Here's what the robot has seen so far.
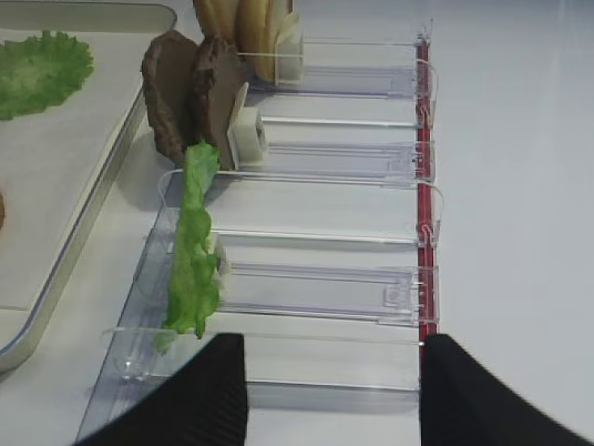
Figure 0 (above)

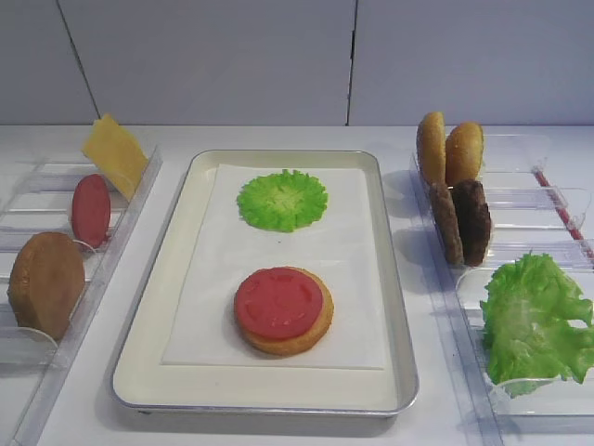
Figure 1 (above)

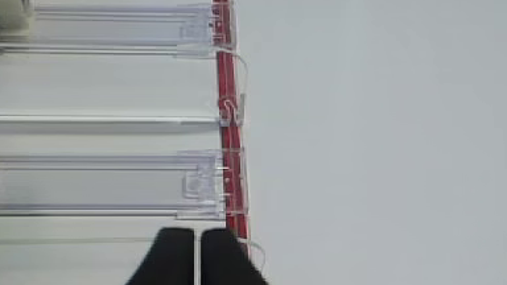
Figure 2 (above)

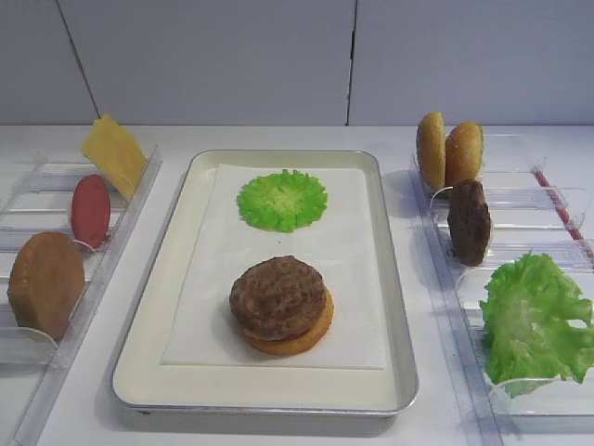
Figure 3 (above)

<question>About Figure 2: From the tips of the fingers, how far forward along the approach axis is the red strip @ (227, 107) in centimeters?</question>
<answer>~24.8 cm.</answer>
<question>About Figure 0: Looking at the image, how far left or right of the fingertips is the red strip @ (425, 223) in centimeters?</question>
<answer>Right 6.2 cm.</answer>
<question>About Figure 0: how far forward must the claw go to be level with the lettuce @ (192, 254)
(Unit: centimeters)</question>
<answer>~13.0 cm.</answer>
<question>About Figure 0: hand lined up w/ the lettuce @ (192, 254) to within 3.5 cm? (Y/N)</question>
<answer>N.</answer>
